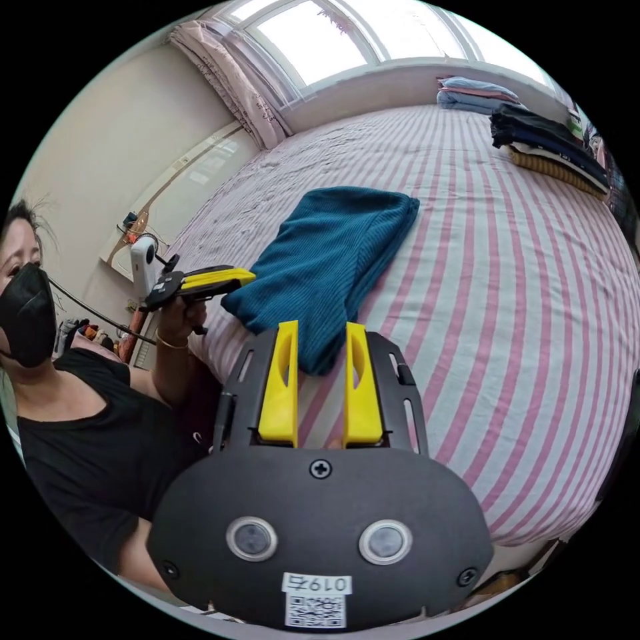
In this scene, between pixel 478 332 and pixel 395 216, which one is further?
pixel 395 216

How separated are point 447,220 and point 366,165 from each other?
1.542 ft

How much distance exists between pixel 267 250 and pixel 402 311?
35.4cm

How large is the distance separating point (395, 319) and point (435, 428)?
0.16m

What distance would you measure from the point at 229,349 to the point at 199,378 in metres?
0.36

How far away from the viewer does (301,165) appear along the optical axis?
879 millimetres

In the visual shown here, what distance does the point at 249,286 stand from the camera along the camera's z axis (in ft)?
1.19

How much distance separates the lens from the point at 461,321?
0.22m

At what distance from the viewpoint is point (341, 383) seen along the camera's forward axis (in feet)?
0.87

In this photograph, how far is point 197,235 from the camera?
1229 mm

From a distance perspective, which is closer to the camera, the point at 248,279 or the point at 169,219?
the point at 248,279

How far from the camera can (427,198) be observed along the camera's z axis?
34.7 centimetres

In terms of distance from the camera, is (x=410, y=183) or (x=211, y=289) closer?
(x=211, y=289)

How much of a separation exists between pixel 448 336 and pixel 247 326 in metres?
0.34

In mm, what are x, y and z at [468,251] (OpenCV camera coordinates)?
(252, -128, 253)

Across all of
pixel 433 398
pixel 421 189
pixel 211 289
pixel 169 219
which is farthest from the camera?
pixel 169 219

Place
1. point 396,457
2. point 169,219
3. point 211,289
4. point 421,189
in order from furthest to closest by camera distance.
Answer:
1. point 169,219
2. point 421,189
3. point 211,289
4. point 396,457

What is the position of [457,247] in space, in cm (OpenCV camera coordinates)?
(23.8, -13.7, 26.7)

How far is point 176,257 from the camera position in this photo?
47.99 inches

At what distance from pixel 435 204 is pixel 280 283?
0.39 m

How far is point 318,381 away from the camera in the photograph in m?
0.28

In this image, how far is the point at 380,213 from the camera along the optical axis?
34.3 centimetres

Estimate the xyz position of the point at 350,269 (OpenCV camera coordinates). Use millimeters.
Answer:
(43, -88, 291)
